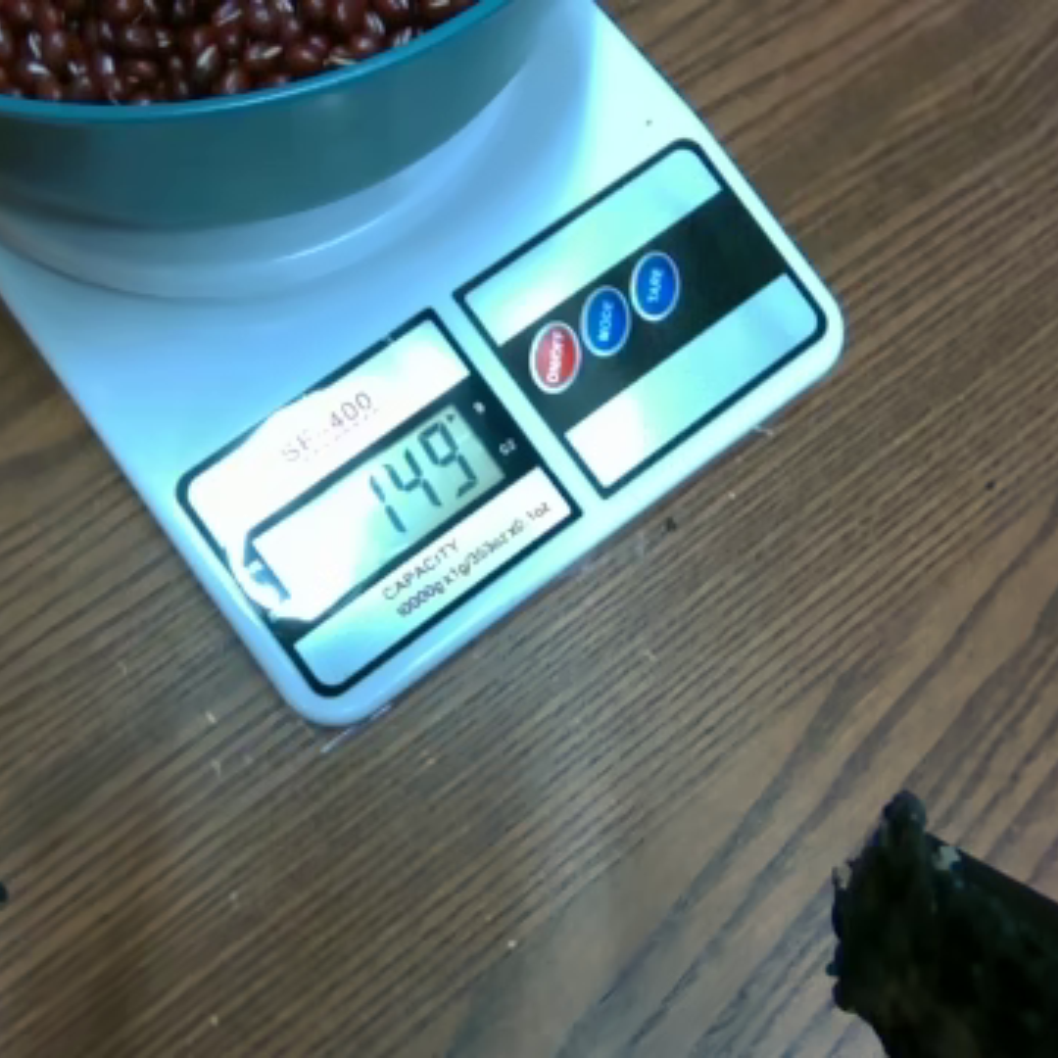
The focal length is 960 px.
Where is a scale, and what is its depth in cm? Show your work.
Location: (703, 327)
Opposite edges: (107, 447), (646, 62)
Size in pixels = √((646 - 107)² + (447 - 62)²) = 662 px
True size ≈ 15.0 cm
Distance from the camera = focal length · true size / size in pixels = 960 · 15.0 / 662 = 21.8 cm
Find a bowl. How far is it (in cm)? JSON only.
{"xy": [207, 148], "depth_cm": 13.7}
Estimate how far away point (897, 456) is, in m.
0.225
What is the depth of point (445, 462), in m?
0.204
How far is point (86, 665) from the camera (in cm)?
21.1
